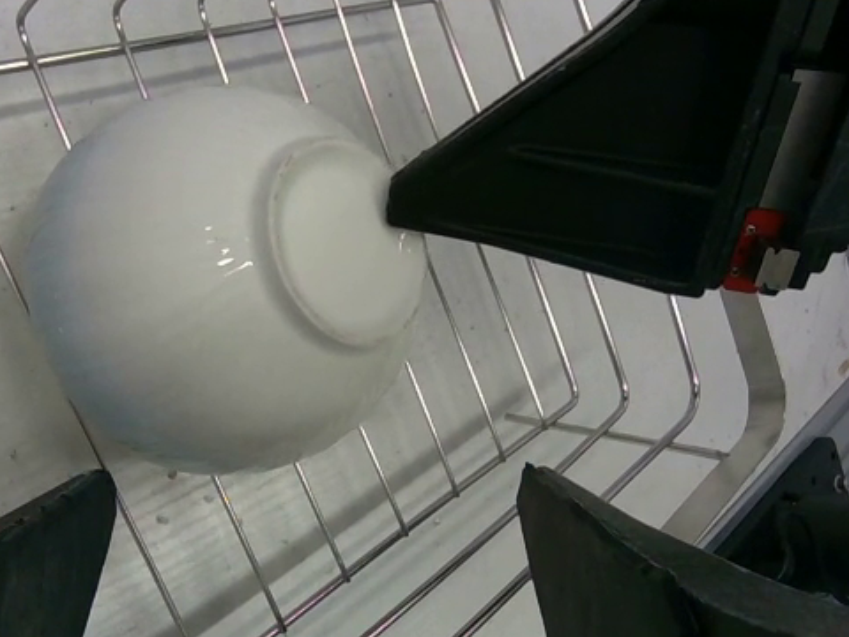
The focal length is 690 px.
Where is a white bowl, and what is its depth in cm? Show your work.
Position in the image: (223, 289)
Edges: (141, 105), (311, 453)
Size in the image = sqrt((311 - 141)^2 + (453 - 105)^2) = 387 px
Real size: about 9.5 cm
Depth = focal length * real size / size in the image = 690 * 9.5 / 387 = 16.9 cm
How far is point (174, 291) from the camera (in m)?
0.151
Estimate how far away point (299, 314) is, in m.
0.162
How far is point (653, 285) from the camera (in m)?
0.162
